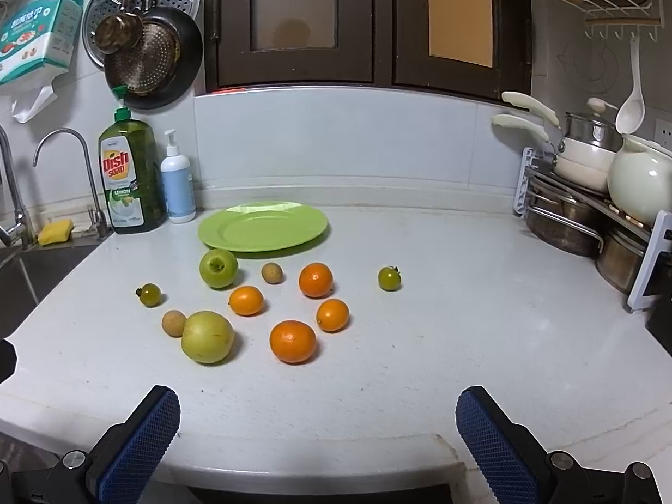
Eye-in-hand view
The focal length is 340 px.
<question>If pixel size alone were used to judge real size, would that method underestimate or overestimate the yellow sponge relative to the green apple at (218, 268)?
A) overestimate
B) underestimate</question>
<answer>B</answer>
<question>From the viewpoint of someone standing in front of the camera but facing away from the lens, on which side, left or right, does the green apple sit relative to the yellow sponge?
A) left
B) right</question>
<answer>B</answer>
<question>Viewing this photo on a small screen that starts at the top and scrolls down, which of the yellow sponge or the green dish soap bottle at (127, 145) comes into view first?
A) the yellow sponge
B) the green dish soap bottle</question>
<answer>B</answer>
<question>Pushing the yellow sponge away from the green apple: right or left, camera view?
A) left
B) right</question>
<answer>A</answer>
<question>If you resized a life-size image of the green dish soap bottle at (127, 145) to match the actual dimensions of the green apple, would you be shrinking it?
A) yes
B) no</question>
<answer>A</answer>
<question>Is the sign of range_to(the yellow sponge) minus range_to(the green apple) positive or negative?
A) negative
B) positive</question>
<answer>B</answer>
